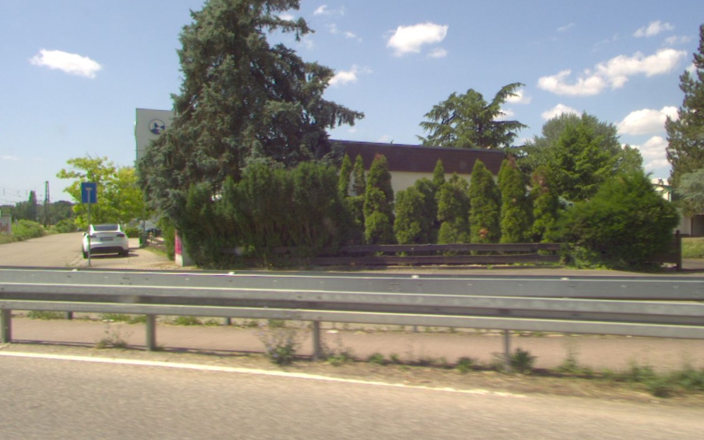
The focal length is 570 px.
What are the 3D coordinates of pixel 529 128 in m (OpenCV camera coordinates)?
(13.70, -6.81, 42.94)

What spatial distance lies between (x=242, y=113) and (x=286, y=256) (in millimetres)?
5484

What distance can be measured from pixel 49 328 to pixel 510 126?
36.2m

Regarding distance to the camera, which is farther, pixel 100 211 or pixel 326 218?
pixel 100 211

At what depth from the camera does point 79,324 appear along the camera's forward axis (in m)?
8.50

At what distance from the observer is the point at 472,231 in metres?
16.1

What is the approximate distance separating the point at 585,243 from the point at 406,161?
10.2 metres

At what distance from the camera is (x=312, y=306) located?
6.08 meters

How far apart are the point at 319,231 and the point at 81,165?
3020 cm

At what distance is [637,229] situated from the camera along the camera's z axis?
15060 millimetres

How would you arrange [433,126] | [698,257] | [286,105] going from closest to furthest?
[286,105] → [698,257] → [433,126]

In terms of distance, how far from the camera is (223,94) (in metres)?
19.5

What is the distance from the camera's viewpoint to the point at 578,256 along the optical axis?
15.0 metres

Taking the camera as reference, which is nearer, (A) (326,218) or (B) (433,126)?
(A) (326,218)

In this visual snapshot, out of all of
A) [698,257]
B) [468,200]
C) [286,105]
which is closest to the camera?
[468,200]

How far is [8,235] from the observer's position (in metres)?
62.1

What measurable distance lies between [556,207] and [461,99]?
2448 cm

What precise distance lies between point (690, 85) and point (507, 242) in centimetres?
2851

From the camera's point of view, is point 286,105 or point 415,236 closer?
point 415,236

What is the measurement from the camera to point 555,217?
15.9m

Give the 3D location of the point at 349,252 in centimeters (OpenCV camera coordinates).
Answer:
(-7, 91, 1697)

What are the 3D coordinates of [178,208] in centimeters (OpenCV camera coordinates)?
(-514, -35, 1789)

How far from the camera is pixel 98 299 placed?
6923mm
